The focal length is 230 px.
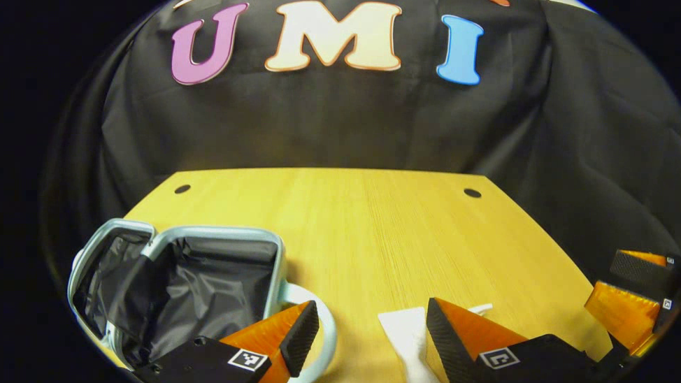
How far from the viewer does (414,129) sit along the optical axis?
60.6 cm

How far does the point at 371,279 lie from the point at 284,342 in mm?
222

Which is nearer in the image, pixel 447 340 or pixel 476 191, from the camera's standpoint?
pixel 447 340

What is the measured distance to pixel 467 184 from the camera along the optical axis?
0.563 meters

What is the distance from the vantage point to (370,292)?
10.30 inches

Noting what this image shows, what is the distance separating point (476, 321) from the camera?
3.25 inches

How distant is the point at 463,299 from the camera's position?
23.7 cm

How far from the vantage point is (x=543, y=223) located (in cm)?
58.0

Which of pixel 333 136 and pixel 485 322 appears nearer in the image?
pixel 485 322

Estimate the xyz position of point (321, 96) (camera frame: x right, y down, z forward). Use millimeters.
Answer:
(-57, -288, 551)

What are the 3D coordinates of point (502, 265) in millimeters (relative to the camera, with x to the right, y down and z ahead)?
(271, 140, 285)

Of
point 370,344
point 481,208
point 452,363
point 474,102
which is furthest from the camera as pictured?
point 474,102

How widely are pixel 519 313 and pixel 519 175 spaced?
0.590 m

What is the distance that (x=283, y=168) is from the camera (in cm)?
65.8

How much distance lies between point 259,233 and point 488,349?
0.911 ft

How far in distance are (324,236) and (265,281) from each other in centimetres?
13.5

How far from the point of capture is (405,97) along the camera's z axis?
21.73 inches

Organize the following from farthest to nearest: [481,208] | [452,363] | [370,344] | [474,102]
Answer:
1. [474,102]
2. [481,208]
3. [370,344]
4. [452,363]

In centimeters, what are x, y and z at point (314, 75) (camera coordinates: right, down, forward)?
(-7.7, -34.6, 51.6)

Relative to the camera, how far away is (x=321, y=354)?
5.73 inches

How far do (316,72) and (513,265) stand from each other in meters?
0.662

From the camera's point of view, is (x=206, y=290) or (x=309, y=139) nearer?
(x=206, y=290)

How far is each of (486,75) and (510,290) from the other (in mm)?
662
